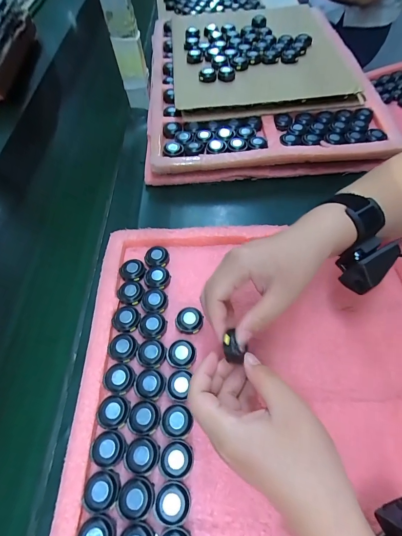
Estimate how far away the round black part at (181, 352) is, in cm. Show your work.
Edge pixels: (166, 354), (196, 354)
Real size: about 3.1 cm
Size in the image = 196 - 166 = 30 px
Focal length: about 290 px
Depth = focal length * real size / size in the image = 290 * 3.1 / 30 = 30.0 cm
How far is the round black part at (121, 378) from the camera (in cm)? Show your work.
Edge pixels: (103, 378), (134, 378)
Real size: about 3.2 cm
Size in the image = 134 - 103 = 31 px
Depth = focal length * real size / size in the image = 290 * 3.2 / 31 = 29.9 cm
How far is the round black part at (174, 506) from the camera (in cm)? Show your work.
Edge pixels: (172, 481), (172, 526)
Real size: about 3.7 cm
Size in the image = 526 - 481 = 45 px
Depth = focal length * real size / size in the image = 290 * 3.7 / 45 = 23.8 cm
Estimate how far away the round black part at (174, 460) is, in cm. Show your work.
Edge pixels: (176, 441), (176, 479)
Real size: about 3.4 cm
Size in the image = 479 - 441 = 38 px
Depth = focal length * real size / size in the image = 290 * 3.4 / 38 = 25.9 cm
